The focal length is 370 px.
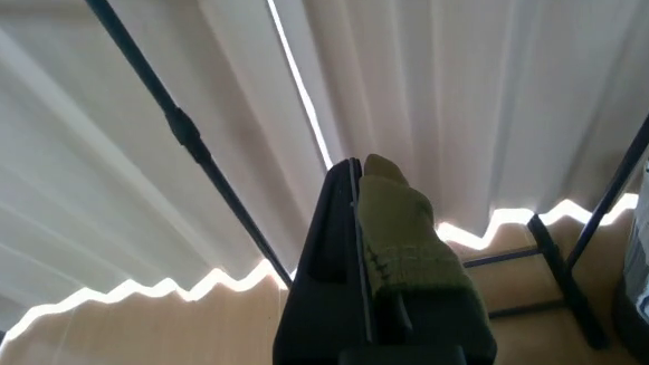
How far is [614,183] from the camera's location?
2.383 feet

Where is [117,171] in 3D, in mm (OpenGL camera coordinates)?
(-495, 27, -889)

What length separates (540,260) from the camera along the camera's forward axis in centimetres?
111.1

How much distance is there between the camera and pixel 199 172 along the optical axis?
2.954ft

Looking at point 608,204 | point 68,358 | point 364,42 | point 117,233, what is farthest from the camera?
point 68,358

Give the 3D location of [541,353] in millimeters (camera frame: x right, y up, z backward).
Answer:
(577, -457, -957)

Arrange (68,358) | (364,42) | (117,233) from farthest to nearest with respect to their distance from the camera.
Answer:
(68,358) > (117,233) > (364,42)

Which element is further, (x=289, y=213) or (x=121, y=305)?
(x=121, y=305)

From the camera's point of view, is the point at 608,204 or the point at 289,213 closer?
the point at 608,204

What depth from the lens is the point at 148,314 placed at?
1.35 metres

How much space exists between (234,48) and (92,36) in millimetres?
228

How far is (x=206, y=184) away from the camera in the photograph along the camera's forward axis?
93.6cm

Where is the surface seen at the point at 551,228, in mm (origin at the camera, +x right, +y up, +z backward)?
(722, -146, -1151)

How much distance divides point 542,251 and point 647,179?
17.79 inches

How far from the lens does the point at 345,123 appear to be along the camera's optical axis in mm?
790

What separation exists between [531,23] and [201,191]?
2.653ft

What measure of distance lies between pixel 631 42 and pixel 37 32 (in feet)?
3.43

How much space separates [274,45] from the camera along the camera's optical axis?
2.045 ft

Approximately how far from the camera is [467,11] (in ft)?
2.05

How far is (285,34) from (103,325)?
52.21 inches

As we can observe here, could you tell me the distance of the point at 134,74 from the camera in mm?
682

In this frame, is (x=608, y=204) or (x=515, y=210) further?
(x=515, y=210)

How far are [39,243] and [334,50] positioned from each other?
1.04 meters
